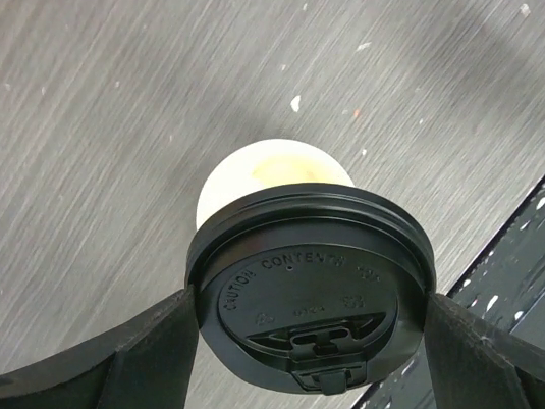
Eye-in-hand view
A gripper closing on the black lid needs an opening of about 8 centimetres.
